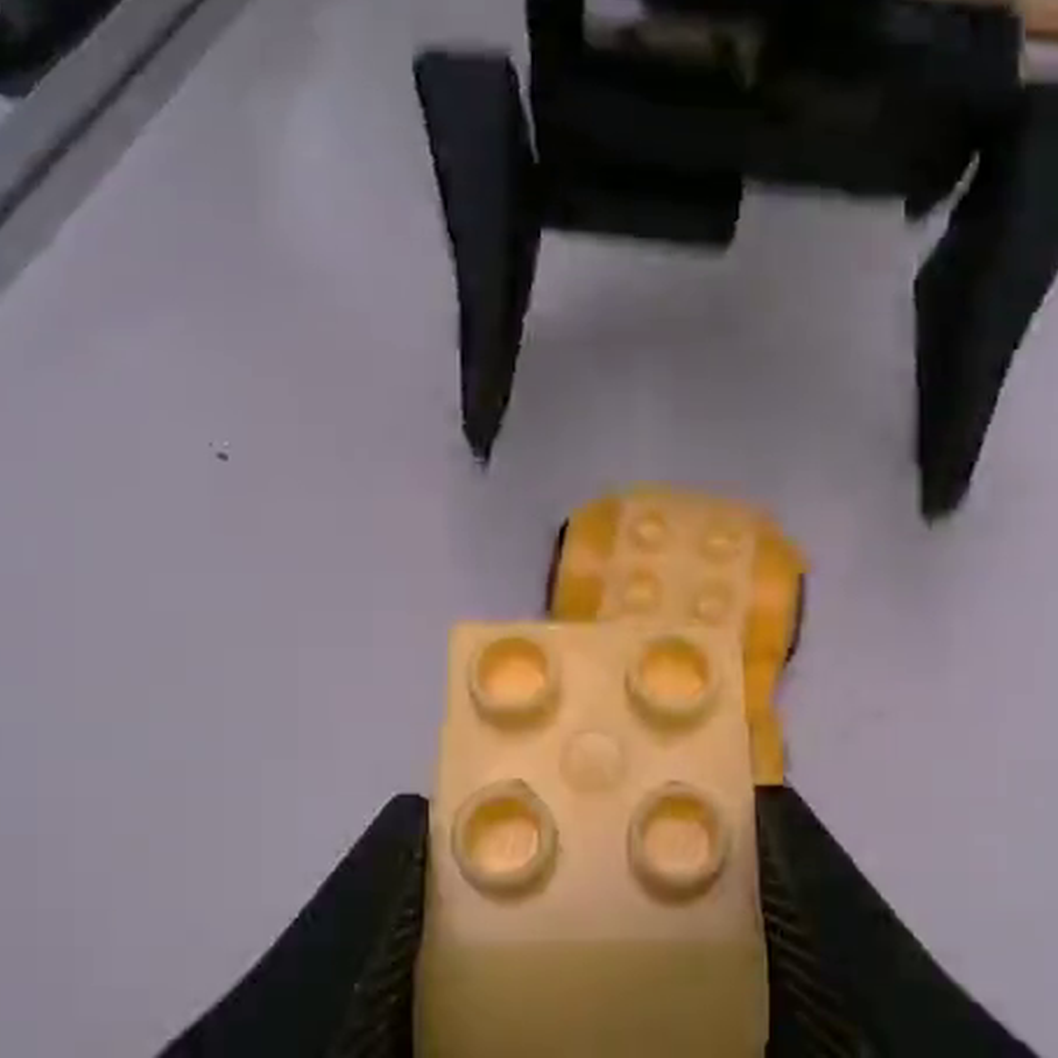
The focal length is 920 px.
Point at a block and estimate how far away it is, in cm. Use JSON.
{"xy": [593, 907], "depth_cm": 8.3}
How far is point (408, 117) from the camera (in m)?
0.359
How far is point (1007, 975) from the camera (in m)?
0.193
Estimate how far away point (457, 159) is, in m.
0.179
